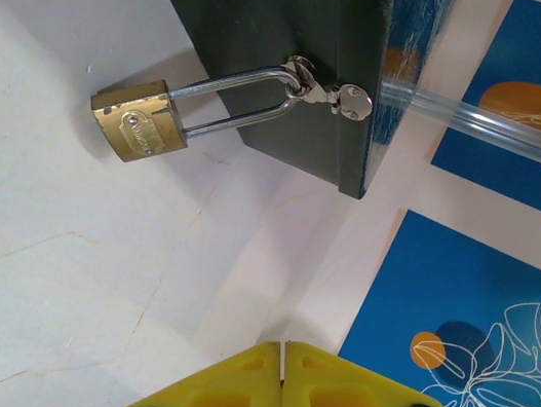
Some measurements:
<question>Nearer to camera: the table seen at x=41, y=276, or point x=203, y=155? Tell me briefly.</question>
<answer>Looks like the table seen at x=41, y=276.</answer>
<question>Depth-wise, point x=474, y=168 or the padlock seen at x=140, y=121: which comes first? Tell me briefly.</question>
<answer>It looks like the padlock seen at x=140, y=121 is nearer.</answer>
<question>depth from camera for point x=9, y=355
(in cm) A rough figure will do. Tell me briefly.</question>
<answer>Roughly 16 cm from the viewpoint.</answer>
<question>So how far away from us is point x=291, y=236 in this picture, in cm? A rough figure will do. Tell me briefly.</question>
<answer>Depth: 54 cm.</answer>
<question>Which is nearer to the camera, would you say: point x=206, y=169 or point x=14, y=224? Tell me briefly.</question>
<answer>point x=14, y=224</answer>
